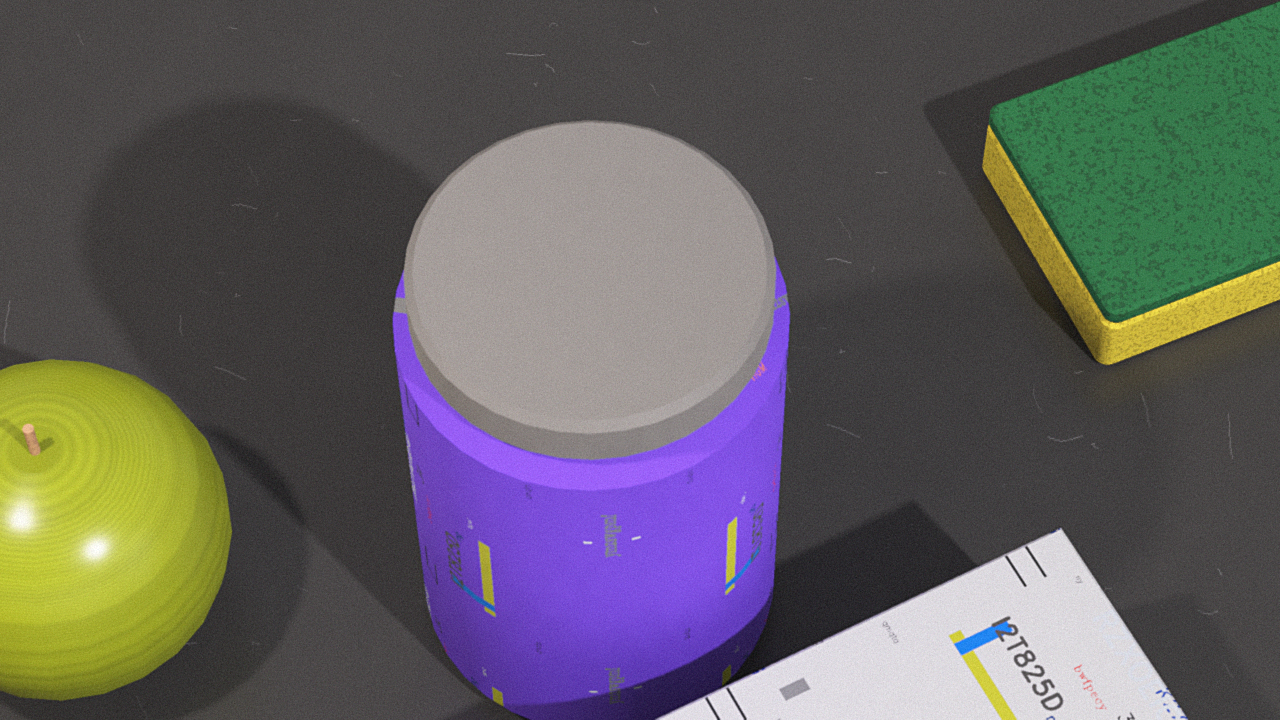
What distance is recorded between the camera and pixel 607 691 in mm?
806

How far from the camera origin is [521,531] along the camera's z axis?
0.744 m

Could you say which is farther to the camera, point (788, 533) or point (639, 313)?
point (788, 533)

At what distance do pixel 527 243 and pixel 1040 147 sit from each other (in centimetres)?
20.4

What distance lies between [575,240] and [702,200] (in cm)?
2.9

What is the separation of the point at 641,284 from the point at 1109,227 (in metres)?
0.192

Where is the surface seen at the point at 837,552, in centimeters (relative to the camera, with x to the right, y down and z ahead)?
(5.0, 4.8, 85.7)

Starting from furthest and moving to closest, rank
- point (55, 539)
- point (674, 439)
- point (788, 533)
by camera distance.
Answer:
1. point (788, 533)
2. point (55, 539)
3. point (674, 439)

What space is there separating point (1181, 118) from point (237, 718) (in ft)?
0.949

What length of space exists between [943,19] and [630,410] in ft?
0.886

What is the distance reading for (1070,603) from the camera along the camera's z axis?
0.790 m

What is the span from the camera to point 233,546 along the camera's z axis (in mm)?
858

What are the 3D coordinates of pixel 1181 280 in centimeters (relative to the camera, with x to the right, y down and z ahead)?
(13.7, -2.0, 86.6)

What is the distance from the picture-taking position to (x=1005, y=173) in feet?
2.948

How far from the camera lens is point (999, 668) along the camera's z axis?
78.1 cm

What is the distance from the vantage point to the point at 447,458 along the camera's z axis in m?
0.738

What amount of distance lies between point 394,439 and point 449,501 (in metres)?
0.121

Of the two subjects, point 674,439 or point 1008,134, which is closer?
point 674,439

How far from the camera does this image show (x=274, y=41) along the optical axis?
94.1 cm

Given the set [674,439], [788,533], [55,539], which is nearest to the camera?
[674,439]

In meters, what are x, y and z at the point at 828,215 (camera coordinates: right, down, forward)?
(0.050, -0.038, 0.910)

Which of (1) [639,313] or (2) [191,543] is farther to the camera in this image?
(2) [191,543]

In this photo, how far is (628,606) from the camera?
0.770m
